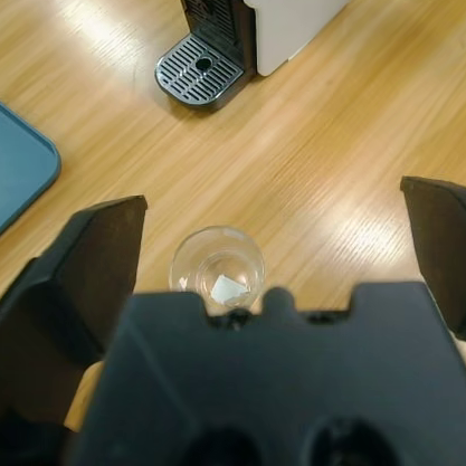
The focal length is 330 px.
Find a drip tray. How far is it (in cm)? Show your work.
Pixel: (196, 74)
Endpoints: (166, 53), (227, 97)
Span in pixels = √((227 - 166)² + (97 - 53)²) = 75 px
True span ≈ 8.7 cm
Depth = focal length × true span / span in pixels = 330 × 8.7 / 75 = 38.3 cm
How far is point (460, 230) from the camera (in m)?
0.087
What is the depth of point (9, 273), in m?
0.326
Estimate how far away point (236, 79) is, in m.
0.371
